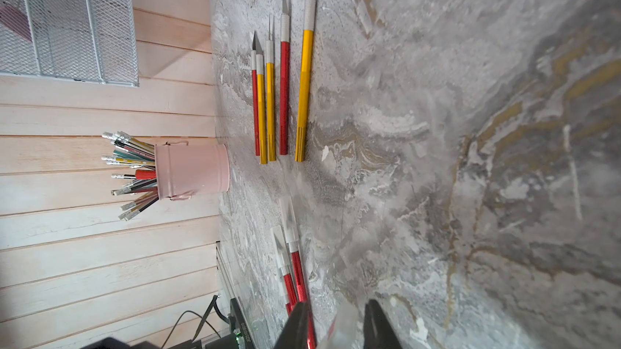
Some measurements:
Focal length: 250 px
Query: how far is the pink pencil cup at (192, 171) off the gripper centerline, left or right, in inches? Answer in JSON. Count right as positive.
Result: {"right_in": -10.4}
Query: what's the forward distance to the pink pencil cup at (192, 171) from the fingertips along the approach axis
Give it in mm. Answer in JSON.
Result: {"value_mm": 334}
